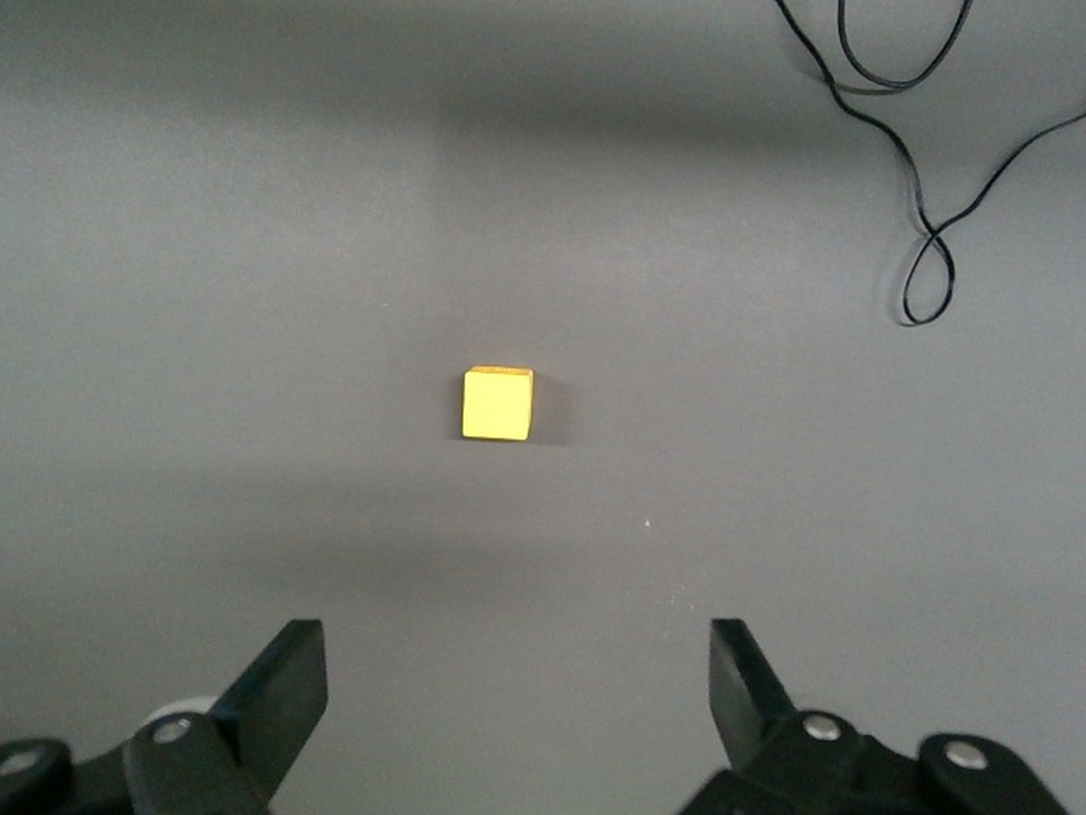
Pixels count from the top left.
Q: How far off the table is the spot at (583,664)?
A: 0 millimeters
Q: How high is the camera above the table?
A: 542 millimeters
